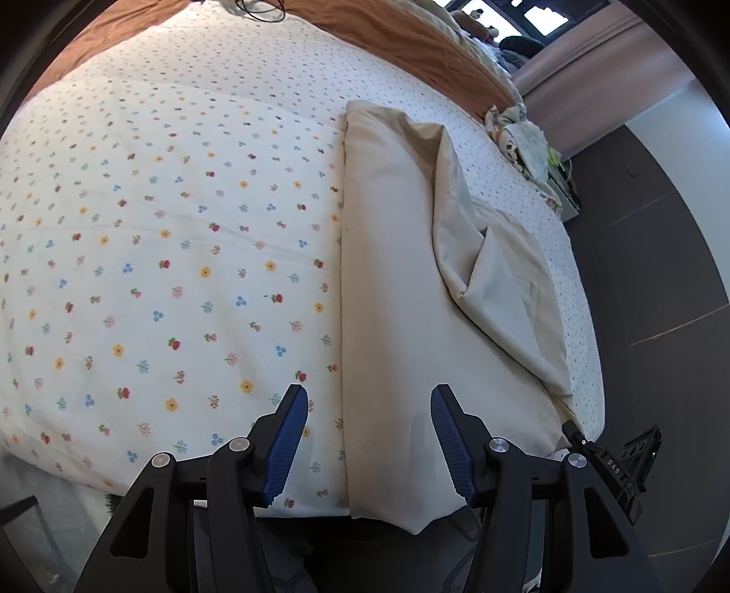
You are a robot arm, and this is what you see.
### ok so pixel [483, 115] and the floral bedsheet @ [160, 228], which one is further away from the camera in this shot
pixel [483, 115]

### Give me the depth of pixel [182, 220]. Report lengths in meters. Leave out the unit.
0.161

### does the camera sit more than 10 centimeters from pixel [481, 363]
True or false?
true

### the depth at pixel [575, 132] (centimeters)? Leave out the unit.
115.4

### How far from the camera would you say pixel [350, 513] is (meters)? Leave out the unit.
0.159

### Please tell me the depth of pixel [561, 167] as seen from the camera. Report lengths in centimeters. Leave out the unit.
125.6

